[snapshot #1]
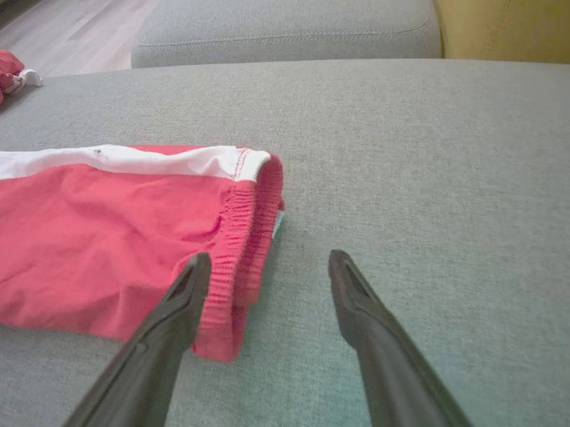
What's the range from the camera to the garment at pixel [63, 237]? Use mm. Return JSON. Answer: {"value_mm": 175}
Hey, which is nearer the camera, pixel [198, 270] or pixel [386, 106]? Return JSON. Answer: {"value": "pixel [198, 270]"}
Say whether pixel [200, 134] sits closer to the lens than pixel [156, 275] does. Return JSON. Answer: {"value": false}
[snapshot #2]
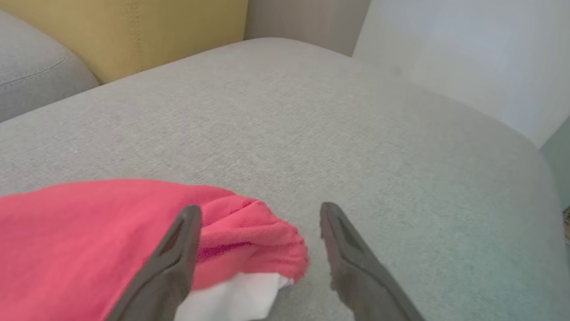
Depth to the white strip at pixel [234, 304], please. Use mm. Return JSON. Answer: {"value_mm": 127}
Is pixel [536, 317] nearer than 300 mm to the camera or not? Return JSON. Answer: {"value": true}
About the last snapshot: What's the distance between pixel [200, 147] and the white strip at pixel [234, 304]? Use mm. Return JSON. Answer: {"value_mm": 161}
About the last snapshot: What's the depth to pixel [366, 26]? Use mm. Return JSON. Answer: {"value_mm": 787}
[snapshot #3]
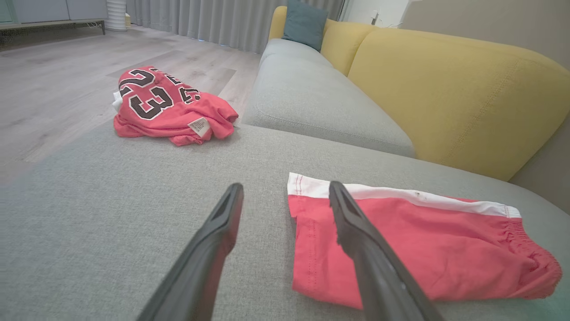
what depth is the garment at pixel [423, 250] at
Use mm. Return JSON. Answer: {"value_mm": 223}
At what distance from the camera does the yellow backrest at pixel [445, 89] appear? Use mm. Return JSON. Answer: {"value_mm": 683}
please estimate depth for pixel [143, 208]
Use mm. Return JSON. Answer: {"value_mm": 224}
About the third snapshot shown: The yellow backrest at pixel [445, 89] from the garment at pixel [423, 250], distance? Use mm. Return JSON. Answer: {"value_mm": 684}
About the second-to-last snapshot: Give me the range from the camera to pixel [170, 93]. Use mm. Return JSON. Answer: {"value_mm": 331}
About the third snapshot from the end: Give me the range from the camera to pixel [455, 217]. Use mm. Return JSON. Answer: {"value_mm": 195}
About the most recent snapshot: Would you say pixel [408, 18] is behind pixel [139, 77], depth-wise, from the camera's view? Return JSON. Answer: {"value": true}
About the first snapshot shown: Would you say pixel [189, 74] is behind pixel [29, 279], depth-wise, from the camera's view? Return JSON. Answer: {"value": true}
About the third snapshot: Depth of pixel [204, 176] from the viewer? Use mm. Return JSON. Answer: {"value_mm": 281}
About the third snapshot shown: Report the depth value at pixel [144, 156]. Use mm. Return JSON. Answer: {"value_mm": 291}
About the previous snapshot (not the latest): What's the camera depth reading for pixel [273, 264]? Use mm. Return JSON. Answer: {"value_mm": 142}
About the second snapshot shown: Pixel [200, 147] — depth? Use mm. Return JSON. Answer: {"value_mm": 260}
